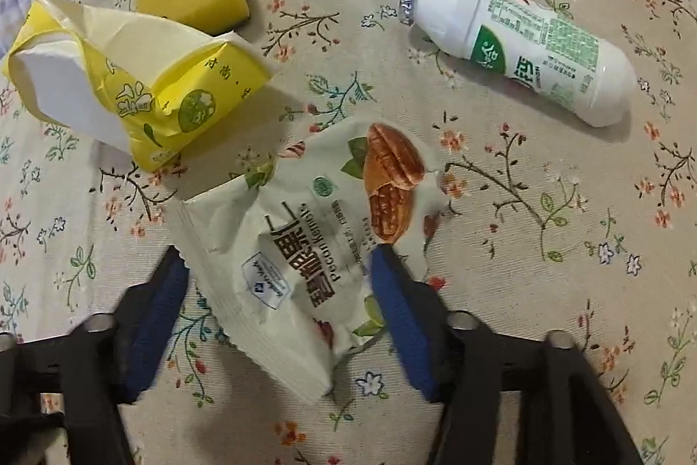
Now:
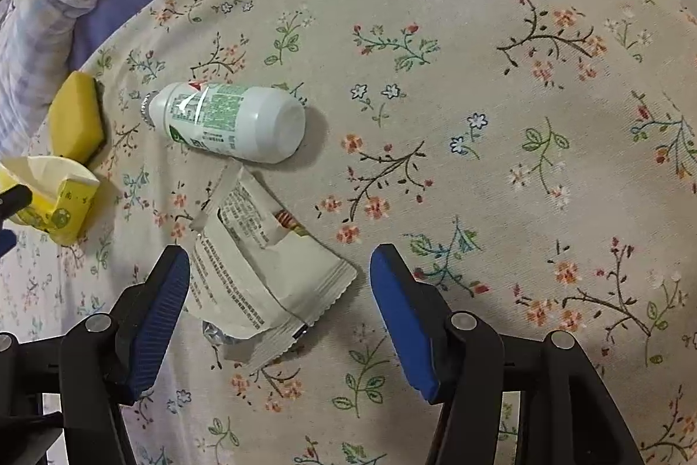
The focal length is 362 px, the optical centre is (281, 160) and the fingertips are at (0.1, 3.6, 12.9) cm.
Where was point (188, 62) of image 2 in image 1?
out of view
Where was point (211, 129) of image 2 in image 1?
[561, 56]
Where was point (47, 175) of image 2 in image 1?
[122, 42]
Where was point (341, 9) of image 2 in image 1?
[603, 2]
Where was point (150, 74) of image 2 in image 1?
out of view
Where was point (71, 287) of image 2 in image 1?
[115, 252]
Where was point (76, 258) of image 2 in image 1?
[147, 201]
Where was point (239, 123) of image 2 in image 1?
[601, 65]
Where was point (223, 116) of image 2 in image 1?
[577, 48]
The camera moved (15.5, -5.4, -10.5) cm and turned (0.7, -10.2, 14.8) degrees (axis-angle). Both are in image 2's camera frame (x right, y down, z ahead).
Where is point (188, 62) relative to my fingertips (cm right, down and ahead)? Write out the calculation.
Same point in image 1: out of view, so can't triangulate
Estimated depth: about 27.4 cm
Right of the camera: about -7.5 cm
Down from the camera: about -7.8 cm
From the fingertips = (right, down, depth) - fingertips = (-7.5, -7.8, 27.4) - (0.1, 3.6, 12.9) = (-7.6, -11.4, 14.5) cm
Between the fingers? no
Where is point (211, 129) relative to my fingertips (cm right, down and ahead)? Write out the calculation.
Same point in image 1: (561, 56)
Lens distortion: too large to triangulate
Estimated depth: about 19.5 cm
Right of the camera = (x - centre x) * depth / focal length = (211 - 281) * 19.5 / 362 = -3.8 cm
Down from the camera = (y - centre y) * depth / focal length = (129 - 160) * 19.5 / 362 = -1.7 cm
From the fingertips = (right, down, depth) - fingertips = (-3.8, -1.7, 19.5) - (0.1, 3.6, 12.9) = (-3.9, -5.3, 6.6) cm
Between the fingers? no
